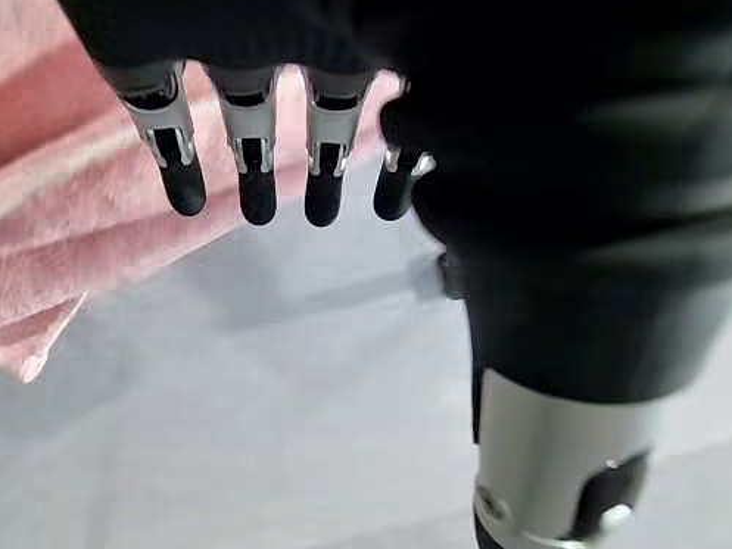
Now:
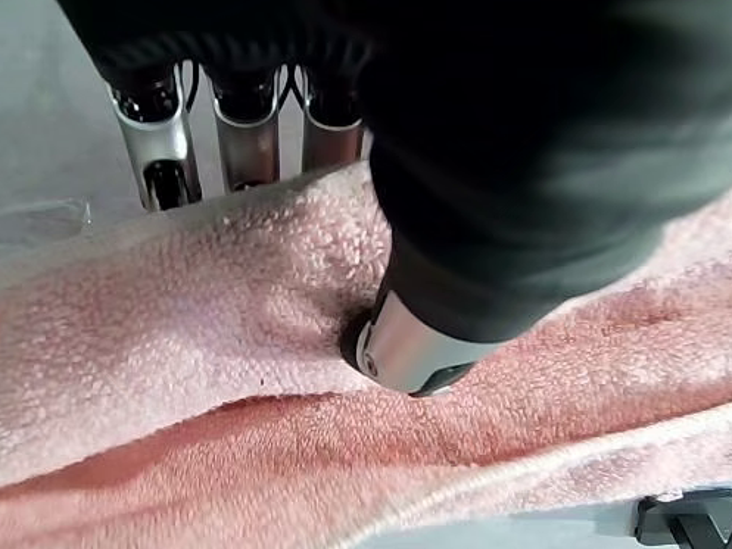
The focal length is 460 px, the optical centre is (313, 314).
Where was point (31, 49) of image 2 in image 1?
out of view
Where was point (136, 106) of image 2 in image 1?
on the gripper
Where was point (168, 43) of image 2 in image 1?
on the gripper
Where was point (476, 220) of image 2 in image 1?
on the gripper
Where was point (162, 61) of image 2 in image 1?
on the gripper
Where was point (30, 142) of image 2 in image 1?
out of view
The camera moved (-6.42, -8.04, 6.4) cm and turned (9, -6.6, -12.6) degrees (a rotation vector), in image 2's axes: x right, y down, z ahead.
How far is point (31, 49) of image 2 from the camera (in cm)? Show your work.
Match in image 1: out of view, so can't triangulate
Depth ≈ 18.4 cm
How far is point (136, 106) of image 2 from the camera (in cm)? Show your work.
Match in image 1: it moves with the camera, so can't triangulate
Depth ≈ 11.1 cm
